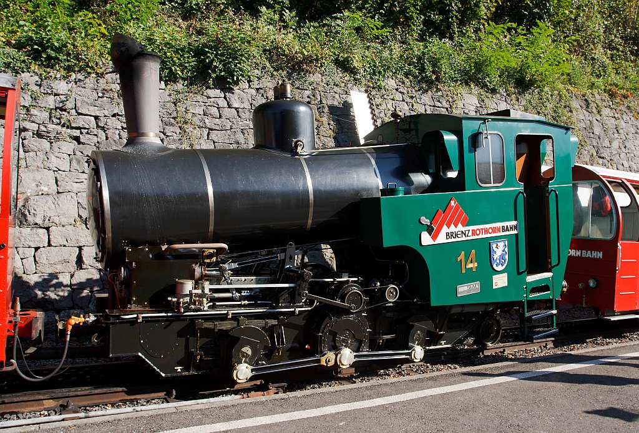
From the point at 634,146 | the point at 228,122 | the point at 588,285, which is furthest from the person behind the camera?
the point at 634,146

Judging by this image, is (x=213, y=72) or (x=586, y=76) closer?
(x=213, y=72)

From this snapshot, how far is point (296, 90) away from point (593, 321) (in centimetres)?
653

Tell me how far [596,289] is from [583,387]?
2441 mm

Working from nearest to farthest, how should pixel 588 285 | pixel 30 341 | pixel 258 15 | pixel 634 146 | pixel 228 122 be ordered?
pixel 30 341, pixel 588 285, pixel 228 122, pixel 258 15, pixel 634 146

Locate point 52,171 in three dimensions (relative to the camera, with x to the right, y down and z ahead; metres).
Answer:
(-3.97, -0.66, 7.11)

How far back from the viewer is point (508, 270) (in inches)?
206

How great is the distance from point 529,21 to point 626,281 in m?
12.0

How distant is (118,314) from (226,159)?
163 cm

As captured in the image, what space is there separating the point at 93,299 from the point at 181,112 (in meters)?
3.35

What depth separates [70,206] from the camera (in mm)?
7098

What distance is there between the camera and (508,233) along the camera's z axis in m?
5.20

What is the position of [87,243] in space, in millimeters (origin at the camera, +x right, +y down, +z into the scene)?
(-3455, 395, 7121)

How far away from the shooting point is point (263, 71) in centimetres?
911

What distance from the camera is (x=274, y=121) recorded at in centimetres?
493

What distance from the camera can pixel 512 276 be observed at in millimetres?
5266

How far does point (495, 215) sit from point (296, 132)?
2282mm

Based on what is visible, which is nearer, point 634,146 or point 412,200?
point 412,200

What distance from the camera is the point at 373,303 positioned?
16.0 ft

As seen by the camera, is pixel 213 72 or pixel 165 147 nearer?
pixel 165 147

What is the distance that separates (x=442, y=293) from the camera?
4.82 m

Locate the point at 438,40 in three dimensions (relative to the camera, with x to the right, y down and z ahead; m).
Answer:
(3.10, -4.60, 12.47)

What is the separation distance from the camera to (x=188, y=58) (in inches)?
330
